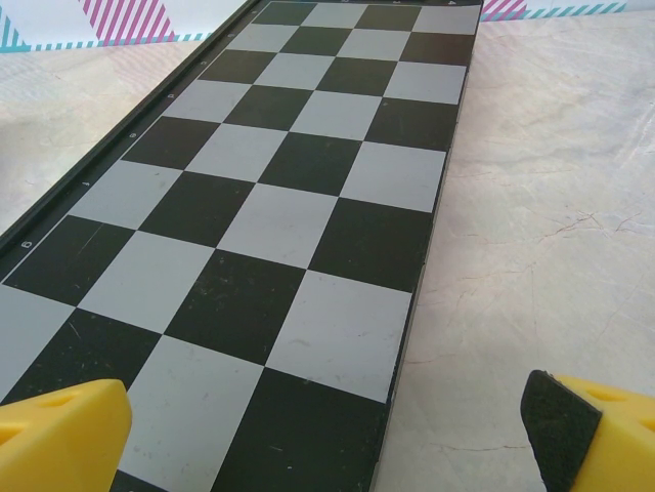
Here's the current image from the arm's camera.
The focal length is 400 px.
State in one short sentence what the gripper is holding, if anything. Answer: The gripper is not holding anything; its yellow fingers are open and apart.
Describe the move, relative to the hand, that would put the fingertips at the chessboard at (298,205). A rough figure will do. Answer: Left: 1cm / up: 1cm / forward: 10cm
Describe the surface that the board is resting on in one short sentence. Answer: The board rests on a pale, creased, off-white surface with thin reddish-brown crack-like lines.
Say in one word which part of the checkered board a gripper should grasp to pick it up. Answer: Edge
